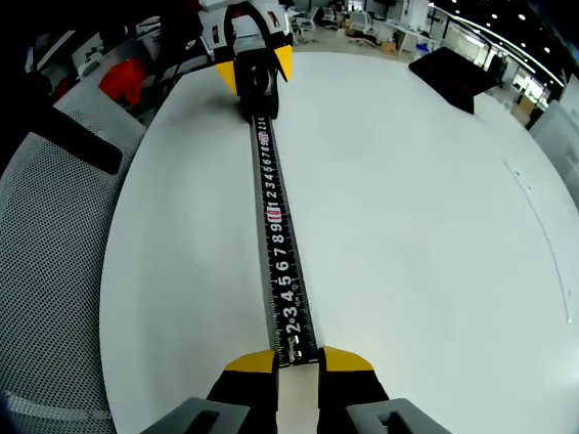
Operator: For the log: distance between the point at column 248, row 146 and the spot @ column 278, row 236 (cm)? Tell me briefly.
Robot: Straight line: 11.2 cm.
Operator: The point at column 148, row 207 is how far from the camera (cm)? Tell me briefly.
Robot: About 18.0 cm from the camera.
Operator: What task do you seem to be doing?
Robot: Handling a tape measure
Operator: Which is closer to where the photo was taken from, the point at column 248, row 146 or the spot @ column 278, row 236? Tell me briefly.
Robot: The nearer one is the spot @ column 278, row 236.
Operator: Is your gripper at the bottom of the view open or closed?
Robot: It is slightly open, with a narrow gap between its fingertips.
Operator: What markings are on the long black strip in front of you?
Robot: White numbers and tick marks, with some red-marked numbers
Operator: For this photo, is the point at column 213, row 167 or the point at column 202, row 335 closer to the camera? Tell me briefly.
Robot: The point at column 202, row 335, I think.
